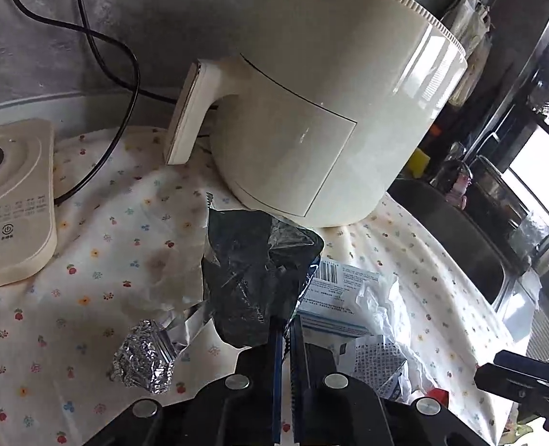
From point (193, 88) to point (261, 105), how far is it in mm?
62

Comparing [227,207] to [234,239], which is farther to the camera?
[227,207]

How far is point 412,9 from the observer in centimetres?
16.6

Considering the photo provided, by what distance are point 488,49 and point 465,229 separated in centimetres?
48.5

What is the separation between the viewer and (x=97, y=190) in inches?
9.82

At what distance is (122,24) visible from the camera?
25.9cm

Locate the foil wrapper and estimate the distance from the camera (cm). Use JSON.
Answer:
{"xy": [254, 278], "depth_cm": 11.5}

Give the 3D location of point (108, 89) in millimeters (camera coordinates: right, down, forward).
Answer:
(-209, -173, 307)

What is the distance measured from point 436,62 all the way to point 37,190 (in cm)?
35.8

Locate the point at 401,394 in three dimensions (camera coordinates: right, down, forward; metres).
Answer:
(0.084, 0.112, 0.159)

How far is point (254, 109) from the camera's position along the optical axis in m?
0.256

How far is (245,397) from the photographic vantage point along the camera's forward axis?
0.065m

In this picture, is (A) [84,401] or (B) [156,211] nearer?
(A) [84,401]

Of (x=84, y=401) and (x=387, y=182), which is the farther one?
(x=387, y=182)

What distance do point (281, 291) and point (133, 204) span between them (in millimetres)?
200

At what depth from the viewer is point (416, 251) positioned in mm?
358

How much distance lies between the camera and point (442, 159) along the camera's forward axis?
0.644 m

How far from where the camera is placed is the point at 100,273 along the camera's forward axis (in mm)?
192
